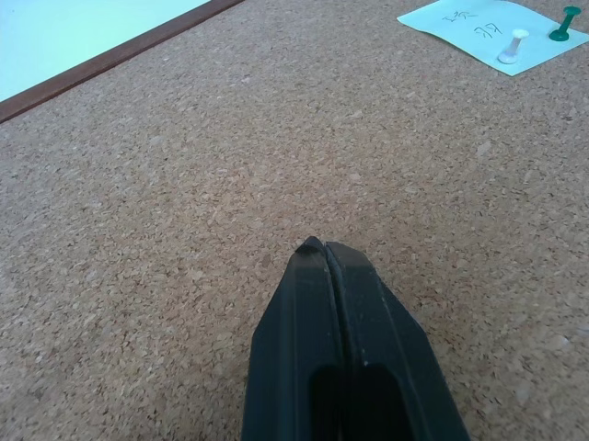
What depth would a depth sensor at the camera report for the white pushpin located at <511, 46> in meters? 0.155 meters
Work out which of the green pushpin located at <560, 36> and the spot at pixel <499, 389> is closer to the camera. The spot at pixel <499, 389>
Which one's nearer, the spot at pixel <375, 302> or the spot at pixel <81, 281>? The spot at pixel <375, 302>
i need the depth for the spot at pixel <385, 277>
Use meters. 0.103 meters
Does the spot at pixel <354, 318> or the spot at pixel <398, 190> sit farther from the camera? The spot at pixel <398, 190>
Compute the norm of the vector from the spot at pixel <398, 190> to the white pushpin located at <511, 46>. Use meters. 0.095 meters
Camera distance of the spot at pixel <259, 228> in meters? 0.119 meters
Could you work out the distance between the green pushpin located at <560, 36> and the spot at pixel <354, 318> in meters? 0.179 meters
